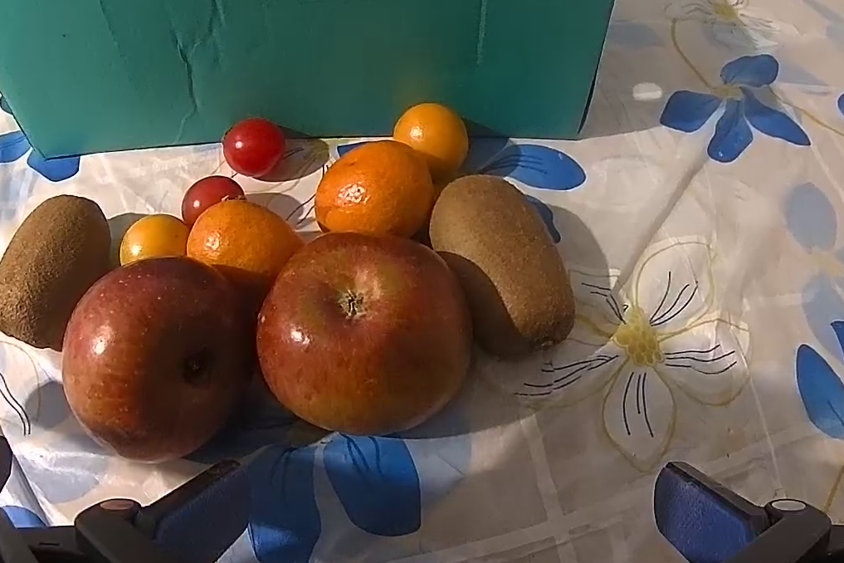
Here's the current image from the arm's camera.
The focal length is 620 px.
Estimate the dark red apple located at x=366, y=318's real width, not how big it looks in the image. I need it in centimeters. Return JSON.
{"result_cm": 6.3}
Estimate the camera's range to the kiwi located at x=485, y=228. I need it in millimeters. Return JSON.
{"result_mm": 213}
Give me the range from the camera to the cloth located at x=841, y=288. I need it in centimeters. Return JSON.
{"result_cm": 25.0}
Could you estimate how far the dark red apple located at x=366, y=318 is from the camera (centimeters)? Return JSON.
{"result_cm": 17.2}
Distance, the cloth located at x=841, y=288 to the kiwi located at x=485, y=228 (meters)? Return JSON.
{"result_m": 0.176}
